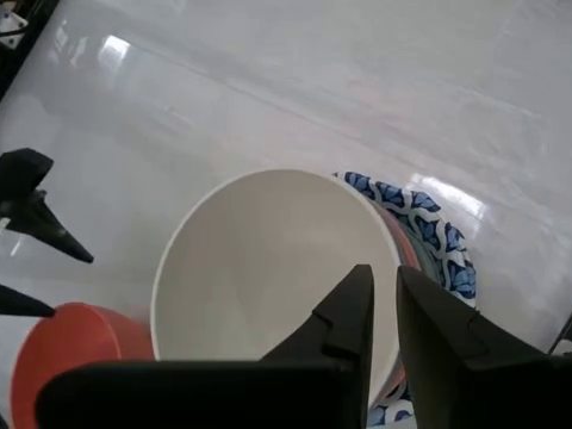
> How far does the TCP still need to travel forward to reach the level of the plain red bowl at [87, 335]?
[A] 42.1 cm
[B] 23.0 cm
B
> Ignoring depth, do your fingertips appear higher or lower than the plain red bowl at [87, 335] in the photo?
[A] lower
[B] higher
B
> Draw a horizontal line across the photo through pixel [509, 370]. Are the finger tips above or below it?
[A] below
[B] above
B
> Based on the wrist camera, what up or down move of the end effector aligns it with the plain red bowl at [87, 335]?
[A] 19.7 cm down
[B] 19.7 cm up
A
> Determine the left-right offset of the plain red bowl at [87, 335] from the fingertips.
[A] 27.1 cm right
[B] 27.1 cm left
B
